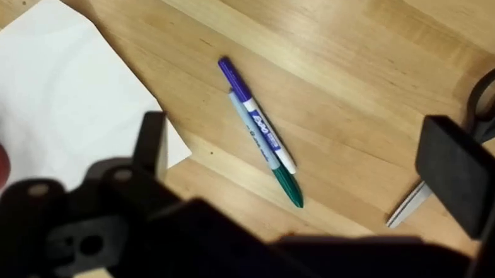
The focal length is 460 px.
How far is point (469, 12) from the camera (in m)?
0.401
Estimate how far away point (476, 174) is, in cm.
12.8
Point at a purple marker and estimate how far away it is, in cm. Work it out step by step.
Pixel: (238, 86)
Opposite edges: (221, 58), (293, 173)
Size in the image = √((293 − 221)² + (173 − 58)²) = 136 px
Actual size ≈ 13.5 cm
Distance = focal length × actual size ÷ size in the image = 460 × 13.5 ÷ 136 = 45.7 cm
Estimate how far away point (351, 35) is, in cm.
41.9
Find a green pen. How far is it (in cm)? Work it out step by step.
Pixel: (283, 176)
Opposite edges: (229, 94), (302, 205)
Size in the image = √((302 − 229)² + (205 − 94)²) = 133 px
Actual size ≈ 13.8 cm
Distance = focal length × actual size ÷ size in the image = 460 × 13.8 ÷ 133 = 47.7 cm
